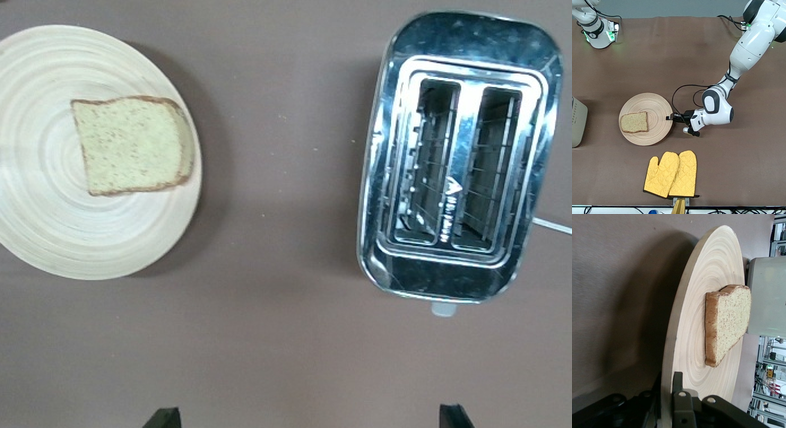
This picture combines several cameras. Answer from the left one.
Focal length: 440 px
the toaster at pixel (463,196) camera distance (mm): 385
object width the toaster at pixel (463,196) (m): 0.156
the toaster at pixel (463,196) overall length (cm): 24.4
